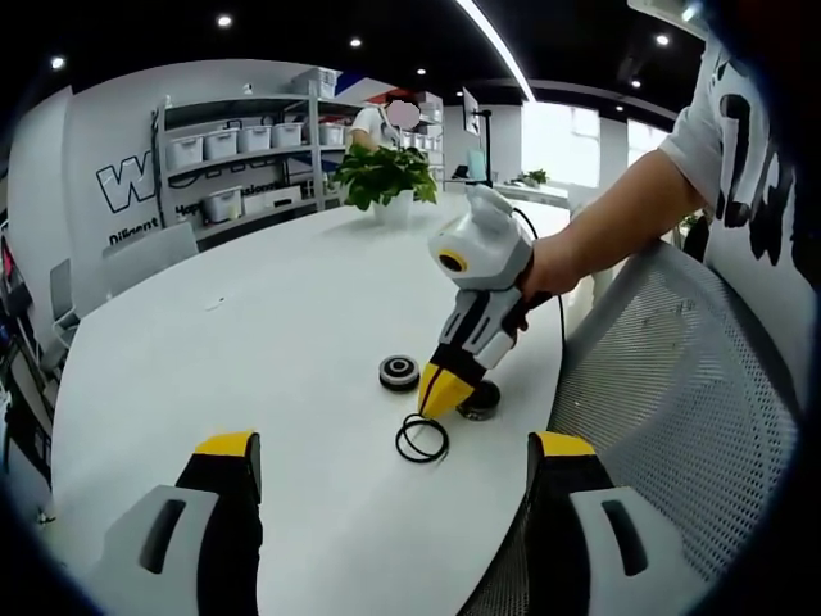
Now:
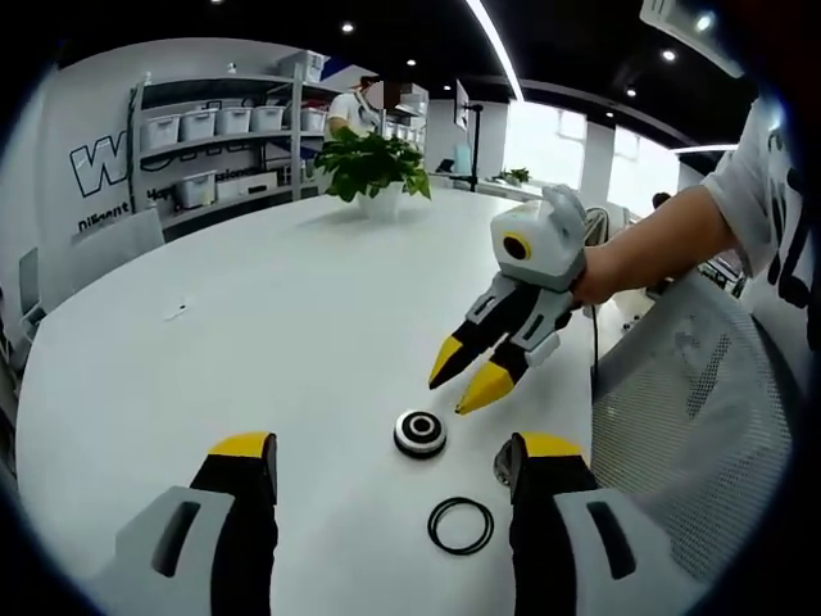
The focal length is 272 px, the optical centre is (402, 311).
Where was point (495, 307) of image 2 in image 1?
moved
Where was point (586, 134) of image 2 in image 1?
[600, 130]
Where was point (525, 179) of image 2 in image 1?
[543, 180]
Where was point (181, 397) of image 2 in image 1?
[221, 359]
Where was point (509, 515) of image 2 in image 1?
[465, 440]
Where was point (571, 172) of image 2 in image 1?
[589, 170]
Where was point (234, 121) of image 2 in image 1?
[255, 139]
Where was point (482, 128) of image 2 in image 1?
[496, 132]
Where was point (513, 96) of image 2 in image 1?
[525, 98]
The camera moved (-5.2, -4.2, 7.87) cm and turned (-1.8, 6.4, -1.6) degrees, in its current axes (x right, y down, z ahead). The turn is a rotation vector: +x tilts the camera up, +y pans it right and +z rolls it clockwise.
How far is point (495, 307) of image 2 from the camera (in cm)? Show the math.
Match in image 1: it moved, so can't triangulate
Estimated depth ≈ 23.6 cm
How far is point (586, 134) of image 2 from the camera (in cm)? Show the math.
Match in image 1: (600, 130)
Lens distortion: too large to triangulate
Estimated depth ≈ 339.4 cm
